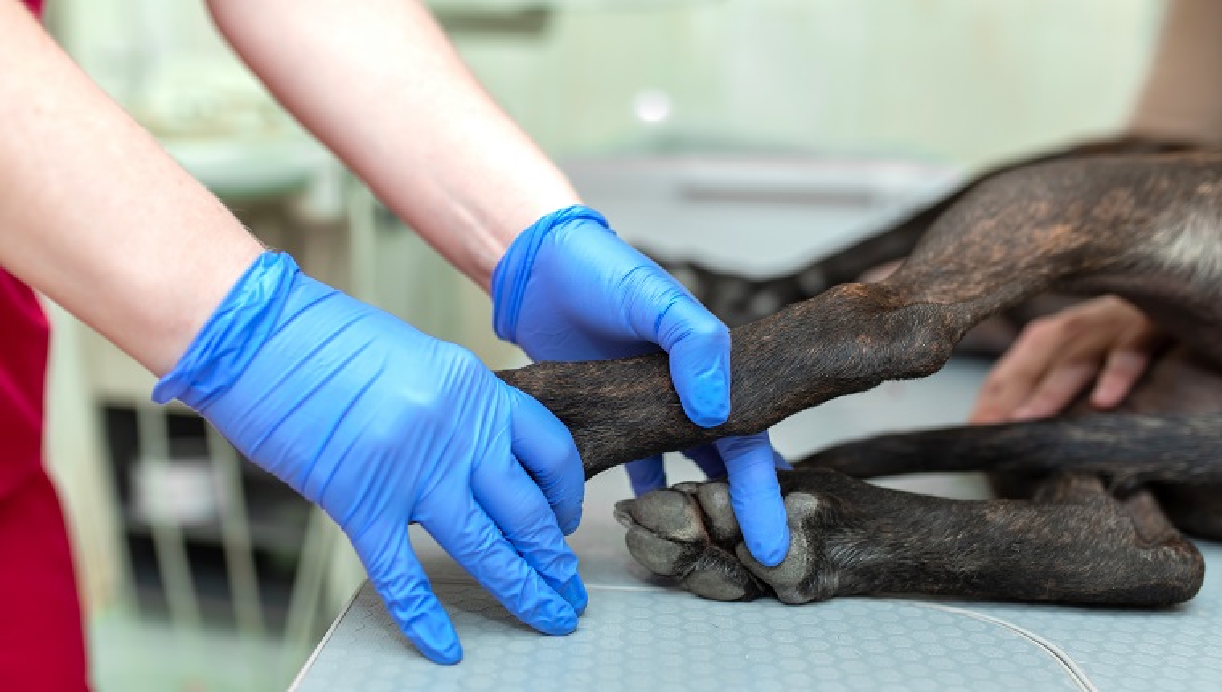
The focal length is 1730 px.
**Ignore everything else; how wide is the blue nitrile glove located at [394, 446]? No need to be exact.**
84 mm

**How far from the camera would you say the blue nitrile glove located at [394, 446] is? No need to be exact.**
672 mm

